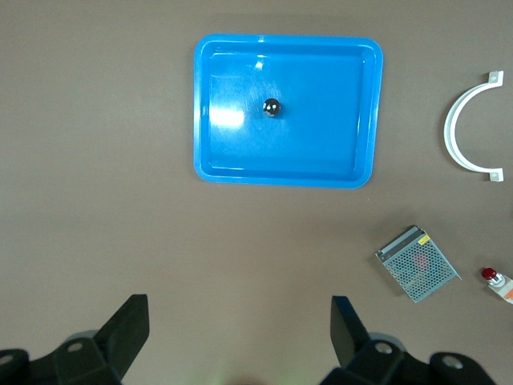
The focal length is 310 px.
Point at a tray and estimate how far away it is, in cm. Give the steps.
Pixel: (321, 144)
Endpoints: (193, 106), (377, 114)
Size in pixels = √((377 - 193)² + (114 - 106)²) = 184 px
Actual size ≈ 33.4 cm
Depth = focal length × actual size / size in pixels = 310 × 33.4 / 184 = 56.3 cm
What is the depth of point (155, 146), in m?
0.61
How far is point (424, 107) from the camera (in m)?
0.57
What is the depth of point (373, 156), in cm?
56.8
